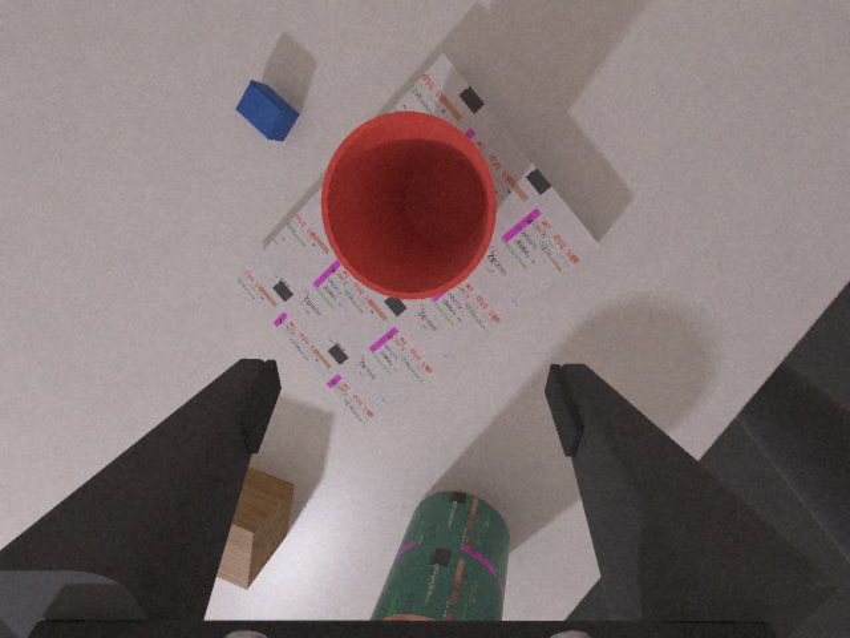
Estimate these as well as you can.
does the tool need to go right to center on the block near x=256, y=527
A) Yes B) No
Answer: B
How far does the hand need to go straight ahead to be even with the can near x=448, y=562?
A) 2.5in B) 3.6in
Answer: A
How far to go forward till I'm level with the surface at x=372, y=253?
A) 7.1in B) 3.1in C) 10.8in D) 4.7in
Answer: D
